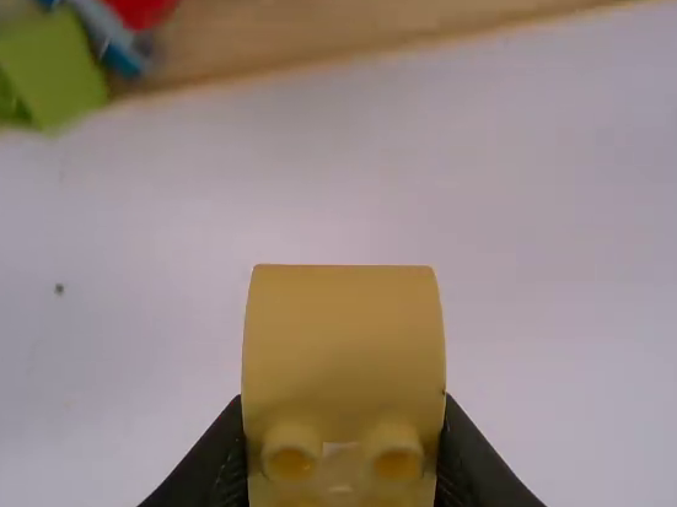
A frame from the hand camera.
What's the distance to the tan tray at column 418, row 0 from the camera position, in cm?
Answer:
That's 18.7 cm.
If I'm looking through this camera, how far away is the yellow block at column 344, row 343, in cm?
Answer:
Somewhere near 7.5 cm.
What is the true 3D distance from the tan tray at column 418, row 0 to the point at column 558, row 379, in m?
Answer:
Approximately 0.207 m.
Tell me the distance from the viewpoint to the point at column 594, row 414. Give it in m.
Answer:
Around 0.278 m.
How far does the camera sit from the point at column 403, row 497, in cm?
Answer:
7.8 cm, roughly.
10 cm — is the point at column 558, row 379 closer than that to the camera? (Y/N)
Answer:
N
